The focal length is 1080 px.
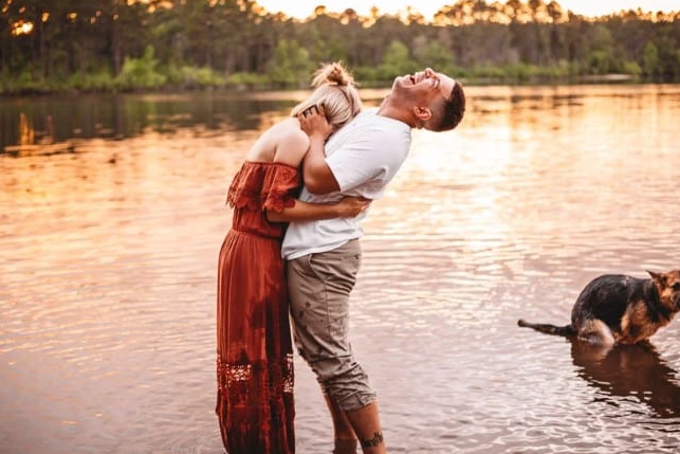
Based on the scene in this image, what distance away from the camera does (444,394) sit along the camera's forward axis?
22.9ft

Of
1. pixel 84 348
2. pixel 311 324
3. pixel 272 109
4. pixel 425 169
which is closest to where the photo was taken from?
pixel 311 324

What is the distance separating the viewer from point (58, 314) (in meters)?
9.09

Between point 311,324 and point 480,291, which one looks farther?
point 480,291

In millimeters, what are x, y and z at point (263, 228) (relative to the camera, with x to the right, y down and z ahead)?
(-379, 5, 5394)

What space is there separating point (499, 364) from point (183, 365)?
7.33ft

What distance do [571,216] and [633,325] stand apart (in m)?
6.42

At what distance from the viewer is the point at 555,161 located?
23016 millimetres

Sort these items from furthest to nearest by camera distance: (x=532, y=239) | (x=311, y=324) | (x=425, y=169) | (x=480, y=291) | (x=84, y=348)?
1. (x=425, y=169)
2. (x=532, y=239)
3. (x=480, y=291)
4. (x=84, y=348)
5. (x=311, y=324)

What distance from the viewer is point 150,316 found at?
9.01 meters

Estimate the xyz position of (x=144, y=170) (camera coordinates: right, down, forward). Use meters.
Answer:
(-4.01, -1.15, 22.23)

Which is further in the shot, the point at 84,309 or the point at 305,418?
the point at 84,309

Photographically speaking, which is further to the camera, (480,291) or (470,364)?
(480,291)

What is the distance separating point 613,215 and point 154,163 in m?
12.3

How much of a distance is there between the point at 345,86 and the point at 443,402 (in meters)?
2.35

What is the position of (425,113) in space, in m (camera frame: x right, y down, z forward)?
(0.42, -0.56, 5.35)

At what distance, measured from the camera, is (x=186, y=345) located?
26.8 ft

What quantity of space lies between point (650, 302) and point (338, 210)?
370 centimetres

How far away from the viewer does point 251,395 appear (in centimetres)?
543

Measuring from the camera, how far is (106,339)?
8.36 metres

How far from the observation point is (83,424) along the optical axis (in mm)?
6451

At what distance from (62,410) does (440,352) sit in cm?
274

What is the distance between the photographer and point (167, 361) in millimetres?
7752
